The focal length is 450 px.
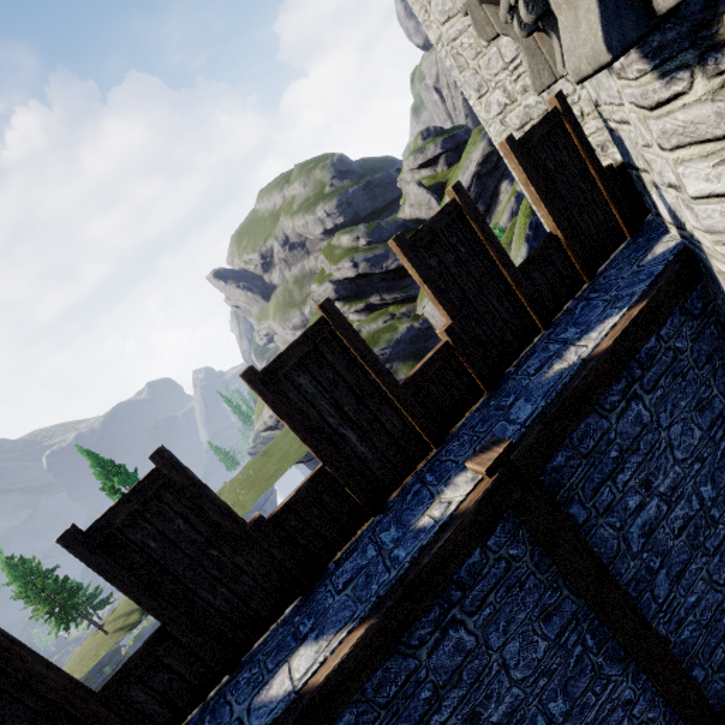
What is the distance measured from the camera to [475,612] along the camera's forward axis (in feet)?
13.3

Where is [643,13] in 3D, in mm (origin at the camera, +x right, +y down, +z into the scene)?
(1783, -2195, 2989)

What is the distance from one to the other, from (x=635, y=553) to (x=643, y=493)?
66 centimetres

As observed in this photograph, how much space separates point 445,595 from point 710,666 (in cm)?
411

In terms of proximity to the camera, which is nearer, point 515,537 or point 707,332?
point 515,537

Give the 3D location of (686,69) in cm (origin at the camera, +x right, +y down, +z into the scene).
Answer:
(221, -198, 320)

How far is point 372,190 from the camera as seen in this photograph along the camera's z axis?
7451cm

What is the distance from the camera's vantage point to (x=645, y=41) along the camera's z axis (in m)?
3.34

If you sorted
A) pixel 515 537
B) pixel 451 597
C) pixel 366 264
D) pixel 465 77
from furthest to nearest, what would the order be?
pixel 366 264, pixel 465 77, pixel 515 537, pixel 451 597

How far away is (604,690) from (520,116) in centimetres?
933

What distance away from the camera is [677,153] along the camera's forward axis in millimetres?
3719

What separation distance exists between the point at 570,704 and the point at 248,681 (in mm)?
3319

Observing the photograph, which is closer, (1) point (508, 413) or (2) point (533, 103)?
(1) point (508, 413)

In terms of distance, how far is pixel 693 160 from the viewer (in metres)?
3.63

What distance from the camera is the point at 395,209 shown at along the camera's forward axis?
76.9 meters

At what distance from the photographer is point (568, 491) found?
14.6 ft

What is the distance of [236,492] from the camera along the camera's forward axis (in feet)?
182

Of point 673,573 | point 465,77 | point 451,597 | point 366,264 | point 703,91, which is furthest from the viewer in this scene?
point 366,264

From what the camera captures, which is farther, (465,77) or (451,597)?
(465,77)

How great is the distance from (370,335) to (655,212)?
47535 mm

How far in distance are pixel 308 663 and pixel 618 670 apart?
355 cm

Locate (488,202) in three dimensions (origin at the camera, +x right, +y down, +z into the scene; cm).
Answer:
(1323, -1654, 4834)

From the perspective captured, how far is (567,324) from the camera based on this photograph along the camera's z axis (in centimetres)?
532
